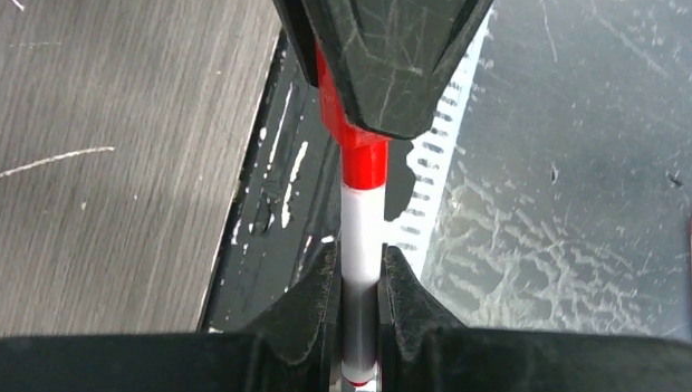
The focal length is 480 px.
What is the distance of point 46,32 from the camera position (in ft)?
0.723

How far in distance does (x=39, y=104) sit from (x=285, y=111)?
0.380 feet

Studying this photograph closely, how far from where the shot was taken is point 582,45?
35.7 centimetres

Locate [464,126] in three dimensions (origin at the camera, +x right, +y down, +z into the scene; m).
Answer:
(0.079, -0.046, 0.319)

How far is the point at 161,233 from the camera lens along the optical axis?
25.0 centimetres

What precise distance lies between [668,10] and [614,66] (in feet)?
0.271

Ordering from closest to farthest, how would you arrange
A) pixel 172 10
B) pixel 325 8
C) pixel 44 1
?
pixel 325 8, pixel 44 1, pixel 172 10

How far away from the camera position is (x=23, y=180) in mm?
222

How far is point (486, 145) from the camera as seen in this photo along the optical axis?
1.078 ft

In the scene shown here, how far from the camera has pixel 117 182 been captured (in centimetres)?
23.9

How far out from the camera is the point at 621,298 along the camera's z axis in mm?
408

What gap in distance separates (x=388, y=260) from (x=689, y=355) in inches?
3.46

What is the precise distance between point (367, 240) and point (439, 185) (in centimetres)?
21.8

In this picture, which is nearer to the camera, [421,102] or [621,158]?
[421,102]

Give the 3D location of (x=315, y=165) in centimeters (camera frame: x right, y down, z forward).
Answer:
(-1.7, -1.7, 28.0)

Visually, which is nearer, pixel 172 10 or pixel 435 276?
pixel 172 10

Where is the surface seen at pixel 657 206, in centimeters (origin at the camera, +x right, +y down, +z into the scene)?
(27.8, 0.9, 41.7)

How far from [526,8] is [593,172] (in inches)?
5.52

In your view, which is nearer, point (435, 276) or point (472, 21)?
point (472, 21)

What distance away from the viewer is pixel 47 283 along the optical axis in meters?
0.231

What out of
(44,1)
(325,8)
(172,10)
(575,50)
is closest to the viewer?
(325,8)

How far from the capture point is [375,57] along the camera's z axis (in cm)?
7.0

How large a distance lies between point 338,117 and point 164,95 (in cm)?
18.2
